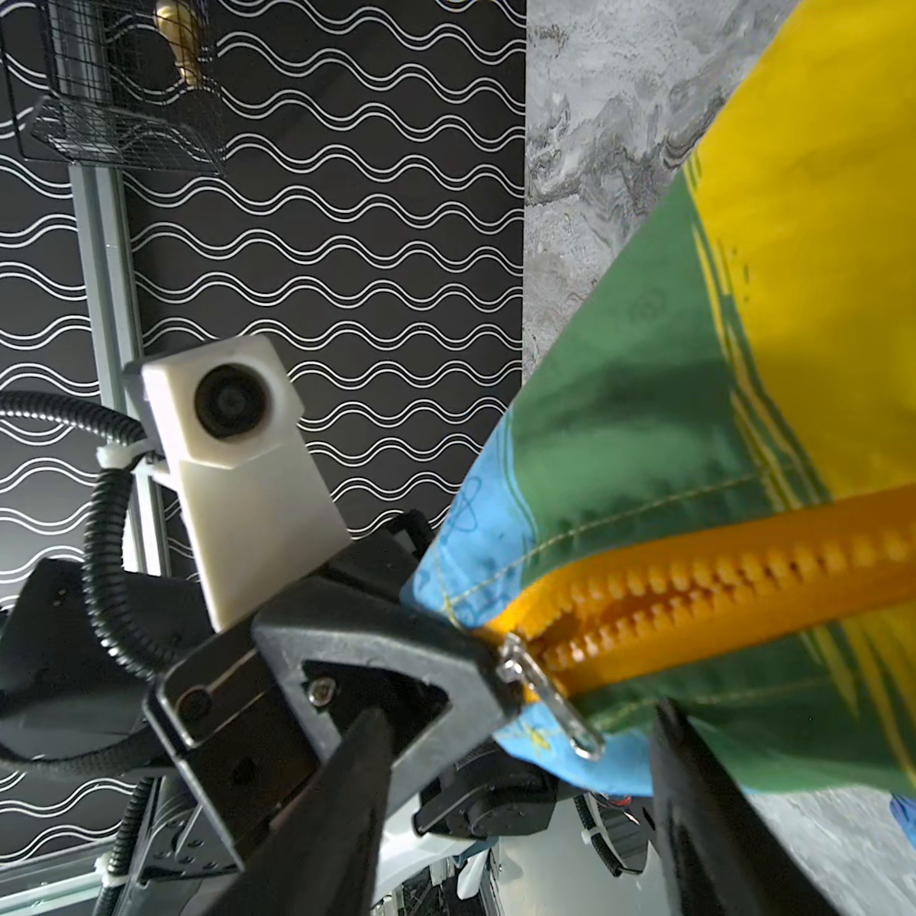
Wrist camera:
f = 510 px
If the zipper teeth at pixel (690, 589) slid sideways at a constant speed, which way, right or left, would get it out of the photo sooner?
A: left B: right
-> B
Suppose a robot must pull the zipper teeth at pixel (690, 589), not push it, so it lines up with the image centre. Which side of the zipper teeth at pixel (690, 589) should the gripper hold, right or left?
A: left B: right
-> A
